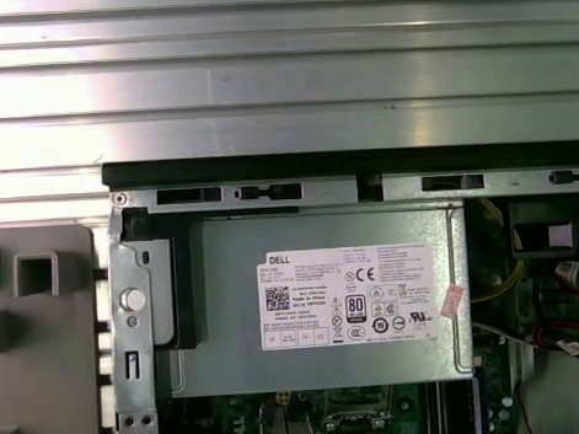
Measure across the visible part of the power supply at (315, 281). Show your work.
Physical size ≈ 7.9 cm
Opposite edges: (311, 208), (322, 388)
Size in pixels = √((322 - 311)² + (388 - 208)²) = 180 px
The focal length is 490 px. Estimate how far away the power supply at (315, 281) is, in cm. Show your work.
Distance from the camera = focal length · physical size / size in pixels = 490 · 7.9 / 180 = 21.5 cm
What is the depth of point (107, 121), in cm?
37.3
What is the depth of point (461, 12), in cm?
38.1
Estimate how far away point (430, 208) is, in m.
0.215
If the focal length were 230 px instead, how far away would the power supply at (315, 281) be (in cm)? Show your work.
Distance from the camera = focal length · physical size / size in pixels = 230 · 7.9 / 180 = 10.1 cm
